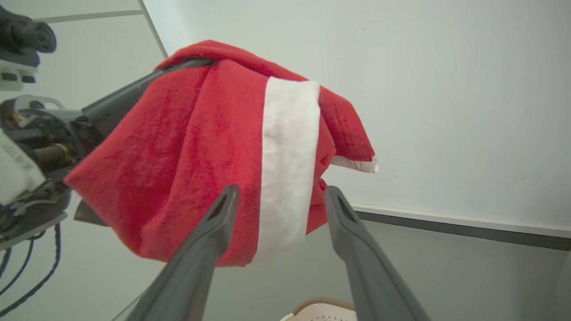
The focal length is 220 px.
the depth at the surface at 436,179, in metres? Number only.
0.589
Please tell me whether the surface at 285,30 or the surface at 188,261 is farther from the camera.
surface at 285,30
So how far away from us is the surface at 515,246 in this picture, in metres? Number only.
0.546
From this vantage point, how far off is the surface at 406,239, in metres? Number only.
0.702
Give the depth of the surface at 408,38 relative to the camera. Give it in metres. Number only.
0.464
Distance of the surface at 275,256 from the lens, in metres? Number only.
0.126
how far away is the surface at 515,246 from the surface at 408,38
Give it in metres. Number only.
0.605
